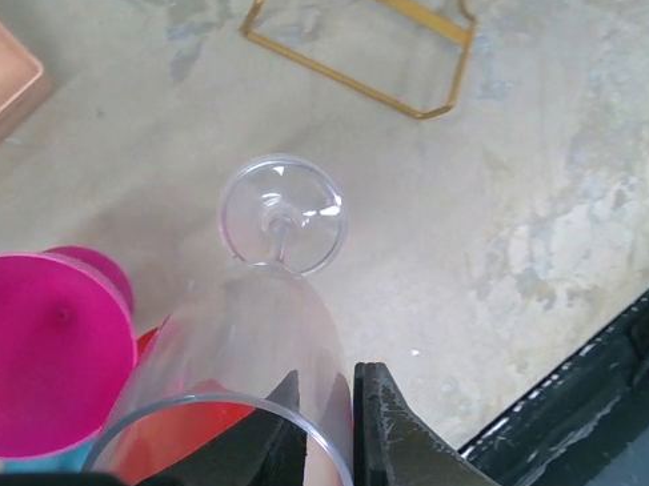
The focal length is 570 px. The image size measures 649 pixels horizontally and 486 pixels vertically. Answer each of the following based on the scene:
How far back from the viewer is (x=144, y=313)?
1.318ft

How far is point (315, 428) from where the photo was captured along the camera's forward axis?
108 millimetres

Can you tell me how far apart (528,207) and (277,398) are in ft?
1.402

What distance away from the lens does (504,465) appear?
0.485 metres

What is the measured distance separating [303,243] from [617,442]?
406 mm

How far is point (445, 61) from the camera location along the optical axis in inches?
18.28

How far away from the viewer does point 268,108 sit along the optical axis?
424mm

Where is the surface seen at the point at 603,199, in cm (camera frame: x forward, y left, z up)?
(51.5, -25.9, 4.1)

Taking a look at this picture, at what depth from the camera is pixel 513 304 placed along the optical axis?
48.9cm

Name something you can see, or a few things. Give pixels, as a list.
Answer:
- clear wine glass (245, 317)

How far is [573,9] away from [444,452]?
51.9cm

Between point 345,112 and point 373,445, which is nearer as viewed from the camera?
point 373,445

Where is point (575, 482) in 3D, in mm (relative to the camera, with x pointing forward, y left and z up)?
(503, -234, -224)

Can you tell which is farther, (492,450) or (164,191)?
(492,450)

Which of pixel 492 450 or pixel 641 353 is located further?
pixel 641 353

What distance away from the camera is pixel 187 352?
127mm

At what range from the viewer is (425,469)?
7.8cm

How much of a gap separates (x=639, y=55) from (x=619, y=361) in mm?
291
